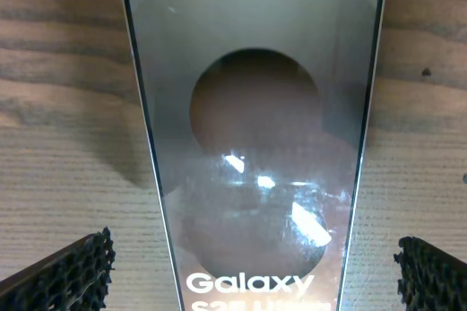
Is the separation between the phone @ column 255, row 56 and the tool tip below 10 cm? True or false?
true
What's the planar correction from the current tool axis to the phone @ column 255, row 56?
0.2 cm left, then 5.8 cm up
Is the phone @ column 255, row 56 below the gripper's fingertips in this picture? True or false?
false
